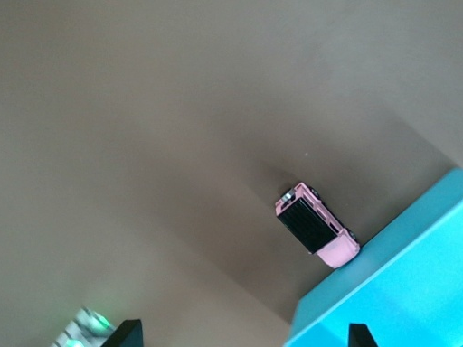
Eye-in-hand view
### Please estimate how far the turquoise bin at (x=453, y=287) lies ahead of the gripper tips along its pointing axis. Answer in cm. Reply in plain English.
Counting only the direction the gripper points, the turquoise bin is ahead of the jaw tips by 31.7 centimetres.

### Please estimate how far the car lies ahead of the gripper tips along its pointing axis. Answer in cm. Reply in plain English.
Counting only the direction the gripper points, the car is ahead of the jaw tips by 27.7 centimetres.

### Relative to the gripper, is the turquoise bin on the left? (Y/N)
N

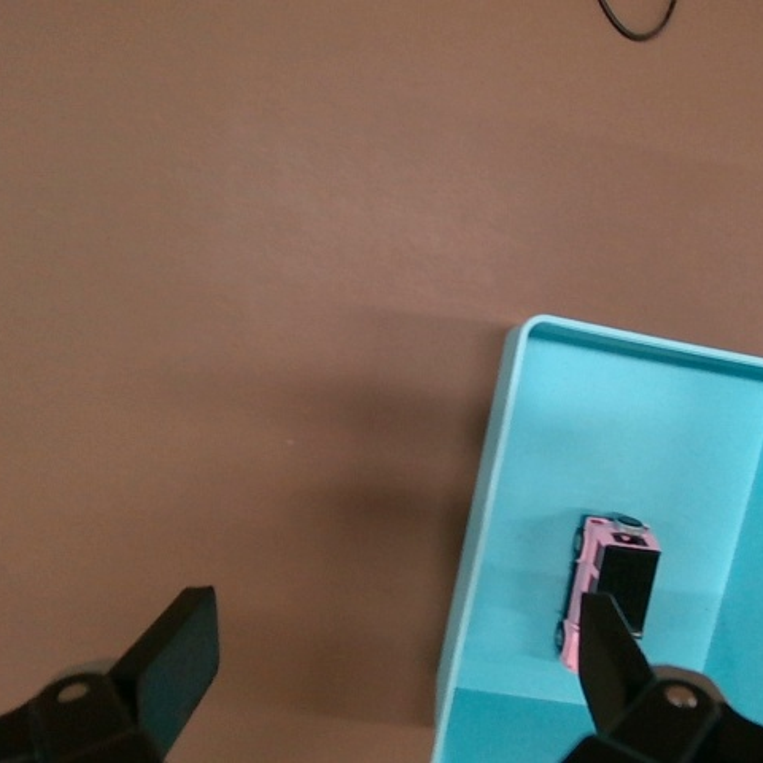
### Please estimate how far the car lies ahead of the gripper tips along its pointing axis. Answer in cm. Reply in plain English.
Counting only the direction the gripper points, the car is ahead of the jaw tips by 26.9 centimetres.

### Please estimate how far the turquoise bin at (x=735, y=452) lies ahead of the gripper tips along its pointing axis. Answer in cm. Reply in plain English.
Counting only the direction the gripper points, the turquoise bin is ahead of the jaw tips by 32.3 centimetres.

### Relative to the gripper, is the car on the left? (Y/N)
N

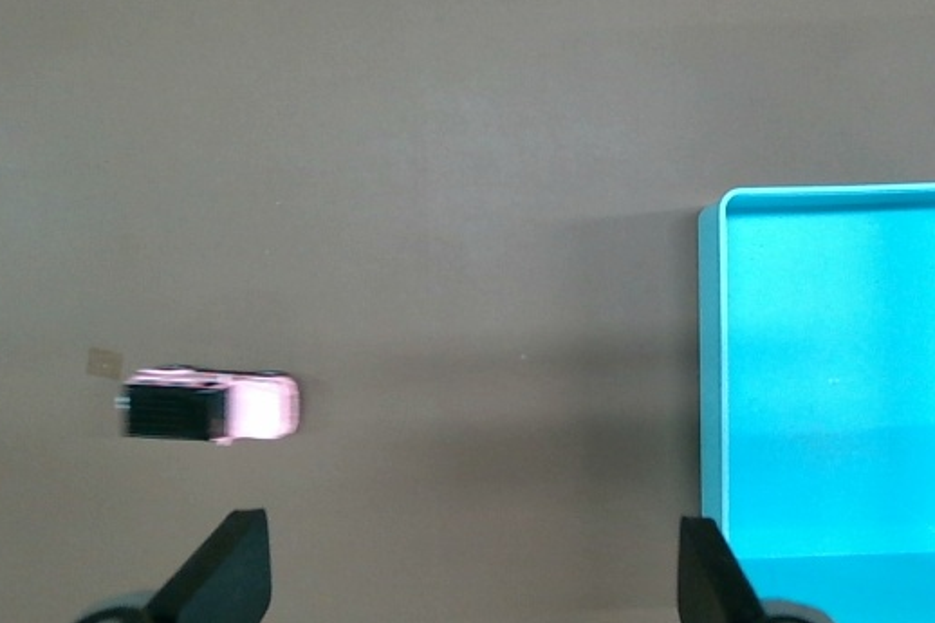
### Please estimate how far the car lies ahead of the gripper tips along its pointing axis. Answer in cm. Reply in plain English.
Counting only the direction the gripper points, the car is ahead of the jaw tips by 36.3 centimetres.

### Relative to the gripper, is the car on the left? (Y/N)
Y

